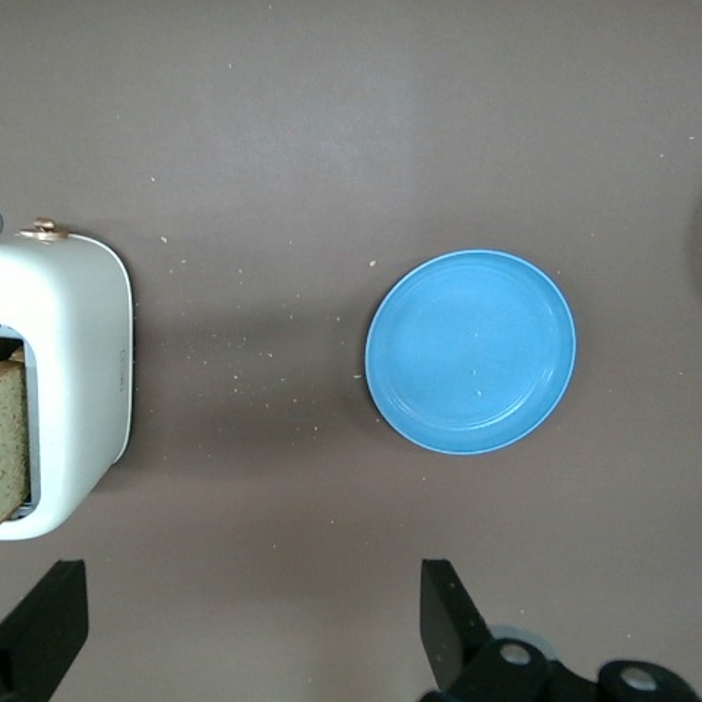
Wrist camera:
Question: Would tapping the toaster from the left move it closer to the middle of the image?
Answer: Yes.

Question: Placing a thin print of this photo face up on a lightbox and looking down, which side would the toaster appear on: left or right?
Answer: Left.

